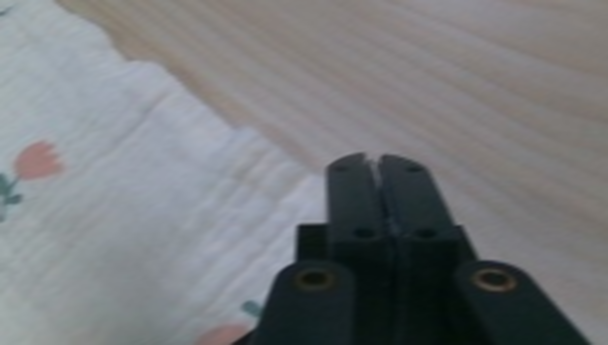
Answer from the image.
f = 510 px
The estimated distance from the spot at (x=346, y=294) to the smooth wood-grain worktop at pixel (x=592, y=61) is 11.5 cm.
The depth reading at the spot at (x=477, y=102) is 14.4 cm.
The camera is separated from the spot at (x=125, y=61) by 19.5 cm.
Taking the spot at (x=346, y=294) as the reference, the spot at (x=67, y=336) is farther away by 7.5 cm.
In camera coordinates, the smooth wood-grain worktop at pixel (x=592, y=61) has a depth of 14.0 cm.
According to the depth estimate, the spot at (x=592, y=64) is 13.9 cm from the camera.
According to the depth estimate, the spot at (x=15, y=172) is 18.0 cm from the camera.
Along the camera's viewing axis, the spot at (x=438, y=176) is 13.5 cm out.
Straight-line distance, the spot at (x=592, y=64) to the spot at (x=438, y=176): 5.6 cm.
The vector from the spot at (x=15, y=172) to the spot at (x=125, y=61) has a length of 5.5 cm.
